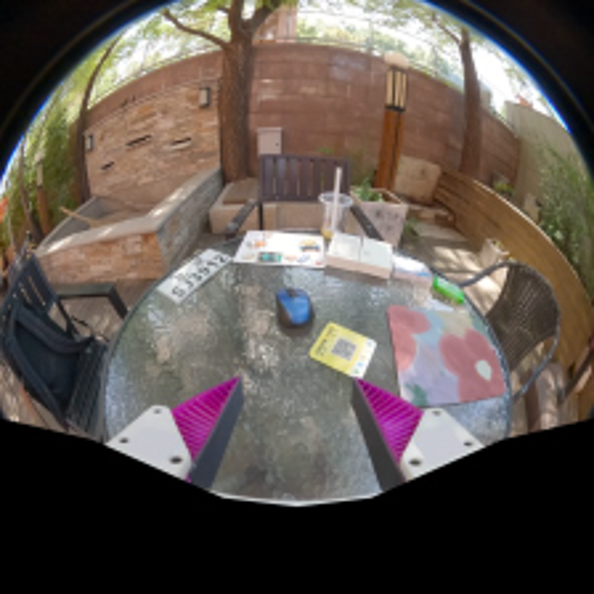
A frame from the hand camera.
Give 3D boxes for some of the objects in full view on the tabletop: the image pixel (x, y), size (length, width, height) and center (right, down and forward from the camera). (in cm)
1. blue computer mouse: [295, 308]; [5.9, 5.9, 3.3]; [-0.3, 2.4, 38.8] cm

